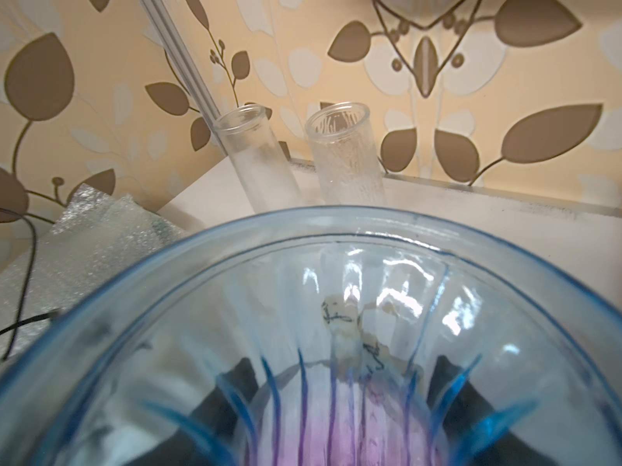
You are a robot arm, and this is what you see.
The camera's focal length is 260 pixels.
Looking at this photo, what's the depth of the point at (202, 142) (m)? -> That's 0.757 m.
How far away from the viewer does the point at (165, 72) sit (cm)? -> Roughly 64.9 cm.
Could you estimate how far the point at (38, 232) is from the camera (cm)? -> I'd estimate 58.9 cm.
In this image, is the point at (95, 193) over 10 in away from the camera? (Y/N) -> Y
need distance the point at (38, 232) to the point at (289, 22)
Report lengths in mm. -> I'd say 629 mm.
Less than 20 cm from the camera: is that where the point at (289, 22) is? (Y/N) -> N
